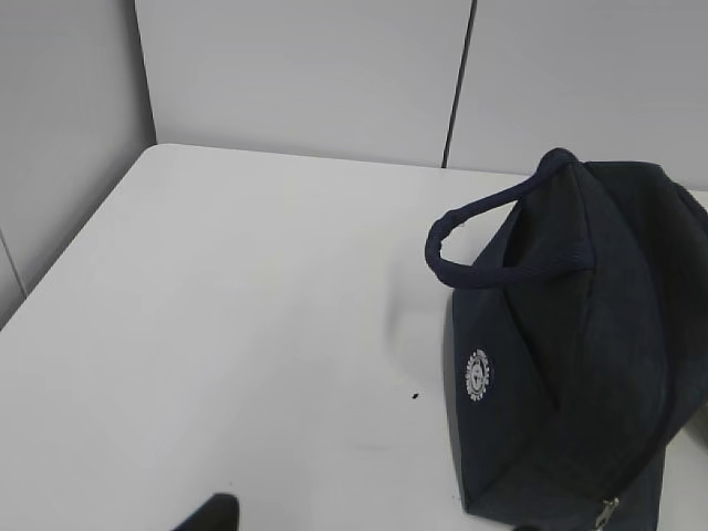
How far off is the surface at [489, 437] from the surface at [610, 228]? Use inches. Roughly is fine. about 6 in
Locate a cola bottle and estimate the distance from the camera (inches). I can't answer that: there isn't a cola bottle in the photo.
